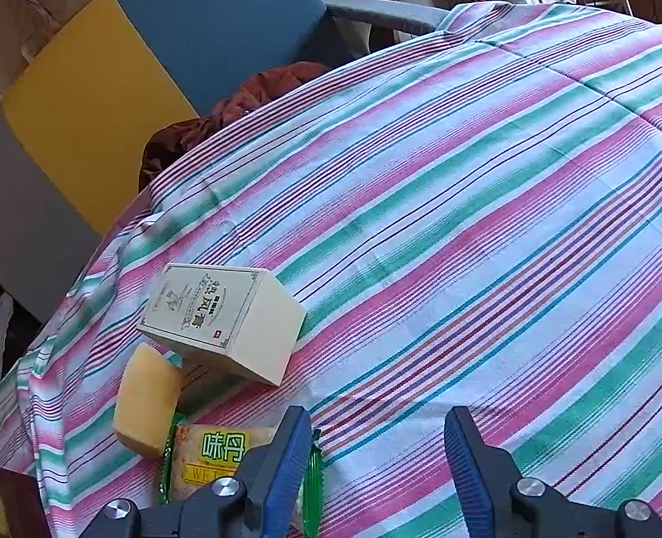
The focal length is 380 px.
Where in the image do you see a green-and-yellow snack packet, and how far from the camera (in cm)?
(214, 459), 18.0 cm

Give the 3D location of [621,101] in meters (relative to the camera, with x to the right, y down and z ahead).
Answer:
(0.239, -0.157, 0.226)

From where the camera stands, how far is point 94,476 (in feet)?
0.77

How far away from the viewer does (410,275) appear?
219mm

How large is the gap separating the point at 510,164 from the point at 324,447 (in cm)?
21.8

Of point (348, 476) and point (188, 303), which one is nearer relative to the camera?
point (348, 476)

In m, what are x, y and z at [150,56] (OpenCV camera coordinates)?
(-0.407, -0.477, 0.662)

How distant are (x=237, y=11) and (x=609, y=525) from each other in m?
0.93

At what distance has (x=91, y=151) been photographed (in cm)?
72.1

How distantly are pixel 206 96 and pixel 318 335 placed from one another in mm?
742

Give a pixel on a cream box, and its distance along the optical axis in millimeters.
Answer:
(223, 319), 193 millimeters

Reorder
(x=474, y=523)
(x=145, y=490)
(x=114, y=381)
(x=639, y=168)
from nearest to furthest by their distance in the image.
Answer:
(x=474, y=523) → (x=639, y=168) → (x=145, y=490) → (x=114, y=381)

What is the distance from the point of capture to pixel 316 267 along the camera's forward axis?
0.25 meters

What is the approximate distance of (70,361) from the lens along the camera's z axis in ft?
1.11

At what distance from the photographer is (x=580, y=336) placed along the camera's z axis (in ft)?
0.51

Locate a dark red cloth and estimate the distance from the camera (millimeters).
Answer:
(239,103), 487 millimeters

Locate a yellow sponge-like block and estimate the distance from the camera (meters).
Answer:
(147, 398), 0.187 meters

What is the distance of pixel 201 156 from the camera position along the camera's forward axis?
0.38 metres

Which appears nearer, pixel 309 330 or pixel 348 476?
pixel 348 476

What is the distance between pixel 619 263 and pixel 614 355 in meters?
0.06

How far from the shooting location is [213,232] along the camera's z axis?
1.076 feet
